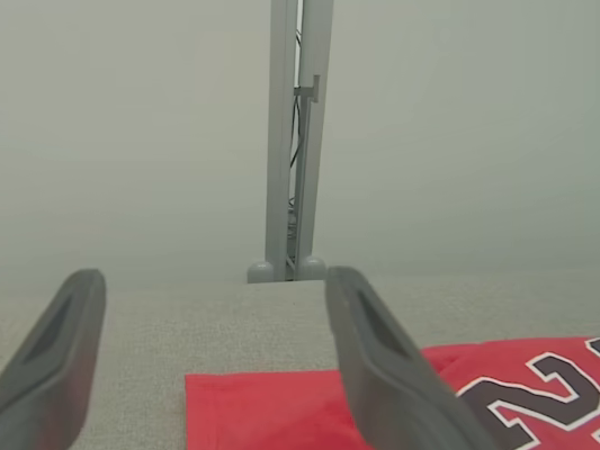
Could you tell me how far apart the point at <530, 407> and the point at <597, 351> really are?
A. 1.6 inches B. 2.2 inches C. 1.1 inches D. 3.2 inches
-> B
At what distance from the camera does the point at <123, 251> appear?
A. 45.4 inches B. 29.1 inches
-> B
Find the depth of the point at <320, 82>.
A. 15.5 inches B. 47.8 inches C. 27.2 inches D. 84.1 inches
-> C
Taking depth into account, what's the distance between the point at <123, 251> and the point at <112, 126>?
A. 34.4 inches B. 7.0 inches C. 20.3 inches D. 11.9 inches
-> B
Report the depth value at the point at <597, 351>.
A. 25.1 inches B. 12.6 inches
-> B
